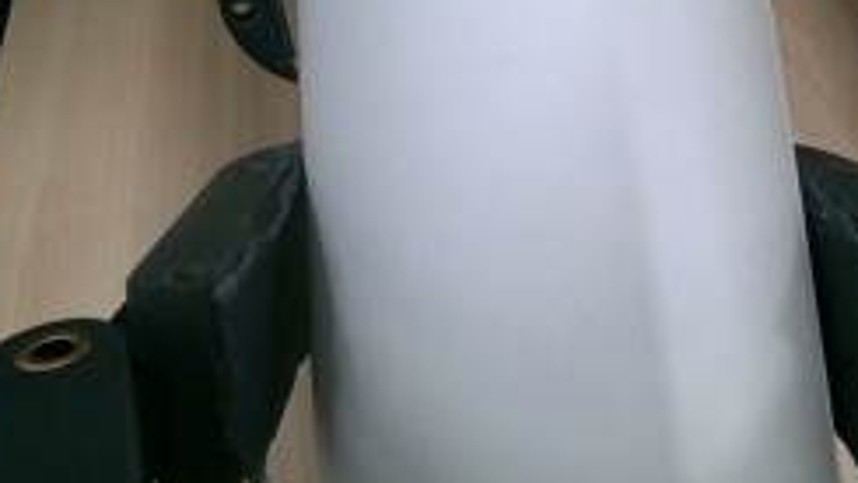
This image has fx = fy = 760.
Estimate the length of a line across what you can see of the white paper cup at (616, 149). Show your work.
Actual size ≈ 5.3 cm
Edges: (310, 170), (785, 138)
Size in pixels = √((785 − 310)² + (170 − 138)²) = 476 px
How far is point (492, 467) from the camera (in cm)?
6.8
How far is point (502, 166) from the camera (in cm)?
7.3
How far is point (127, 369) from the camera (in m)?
0.063
